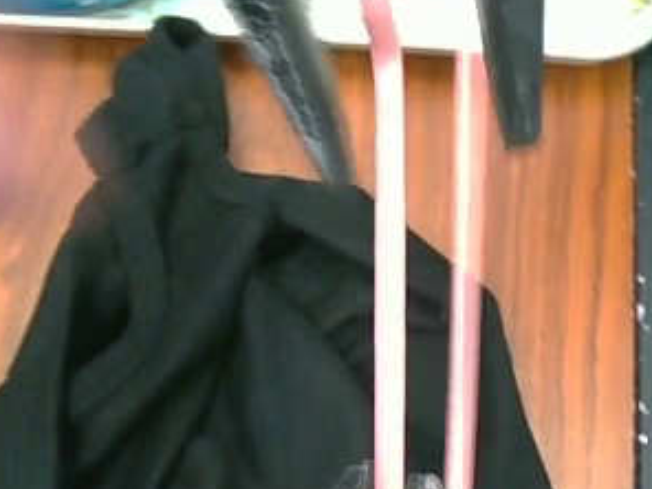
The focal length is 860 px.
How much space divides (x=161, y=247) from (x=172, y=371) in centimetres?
5.1

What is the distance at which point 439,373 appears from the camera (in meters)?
0.320

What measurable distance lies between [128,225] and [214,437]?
0.271 feet

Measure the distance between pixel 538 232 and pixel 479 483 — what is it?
0.122 m

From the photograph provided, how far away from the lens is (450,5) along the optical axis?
41.6cm

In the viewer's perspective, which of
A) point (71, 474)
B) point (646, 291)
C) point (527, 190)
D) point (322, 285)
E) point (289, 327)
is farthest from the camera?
point (527, 190)

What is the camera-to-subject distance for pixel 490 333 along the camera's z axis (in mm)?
326

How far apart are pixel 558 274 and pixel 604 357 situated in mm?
42

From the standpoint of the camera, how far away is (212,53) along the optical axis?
1.209ft

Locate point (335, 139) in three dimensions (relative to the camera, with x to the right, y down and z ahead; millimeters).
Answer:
(2, -16, 139)

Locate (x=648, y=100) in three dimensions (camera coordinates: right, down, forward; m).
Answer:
(0.154, -0.069, 0.404)

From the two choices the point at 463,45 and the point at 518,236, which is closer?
the point at 518,236

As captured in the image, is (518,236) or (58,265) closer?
(58,265)

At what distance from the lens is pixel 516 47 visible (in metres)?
0.129

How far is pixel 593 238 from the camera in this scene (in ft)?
1.209

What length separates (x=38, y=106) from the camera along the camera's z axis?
39.2 centimetres

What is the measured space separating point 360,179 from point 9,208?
14.2 centimetres

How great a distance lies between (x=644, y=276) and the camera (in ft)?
1.173

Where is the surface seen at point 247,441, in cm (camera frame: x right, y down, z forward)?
(-2.6, 6.7, 29.3)

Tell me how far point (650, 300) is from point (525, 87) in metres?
0.248

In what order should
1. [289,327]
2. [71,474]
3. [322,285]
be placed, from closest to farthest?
[71,474] < [289,327] < [322,285]

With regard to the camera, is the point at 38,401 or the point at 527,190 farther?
the point at 527,190

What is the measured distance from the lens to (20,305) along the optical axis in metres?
0.345
